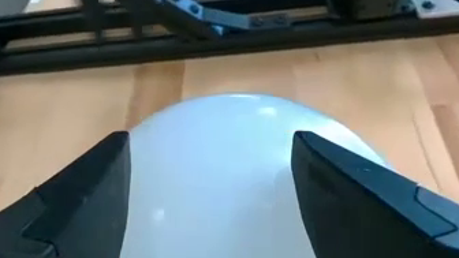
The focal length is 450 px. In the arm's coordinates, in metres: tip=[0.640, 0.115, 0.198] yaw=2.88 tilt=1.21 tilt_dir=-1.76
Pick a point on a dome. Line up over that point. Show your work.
Dome: at (227, 204)
Going straight down, the gripper lands at: (235, 194)
Error right in the picture ≈ -0.002 m
Error up in the picture ≈ -0.003 m
Picture right, in the arm's axes = (cos(yaw), sin(yaw)) = (cos(2.88), sin(2.88)) = (-0.966, 0.259)
Picture up, in the arm's axes = (-sin(yaw), cos(yaw)) = (-0.259, -0.966)
Move = error right * picture right + error up * picture up = -0.002 * (-0.966, 0.259) + (-0.003) * (-0.259, -0.966) = (0.003, 0.002) m
Target = tip + move = (0.640, 0.115) + (0.003, 0.002) = (0.643, 0.117) m
Distance to move = sqrt(0.003^2 + 0.002^2) = 0.004 m
Lined up already (within 0.02 m)? 0.004 < 0.02, so yes
